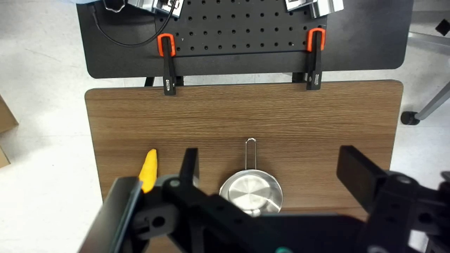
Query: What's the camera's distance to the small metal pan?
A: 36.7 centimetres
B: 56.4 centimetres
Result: B: 56.4 centimetres
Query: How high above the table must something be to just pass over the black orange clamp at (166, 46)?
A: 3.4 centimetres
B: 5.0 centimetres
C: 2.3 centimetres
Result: B: 5.0 centimetres
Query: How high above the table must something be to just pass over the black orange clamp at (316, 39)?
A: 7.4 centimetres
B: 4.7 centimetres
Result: B: 4.7 centimetres
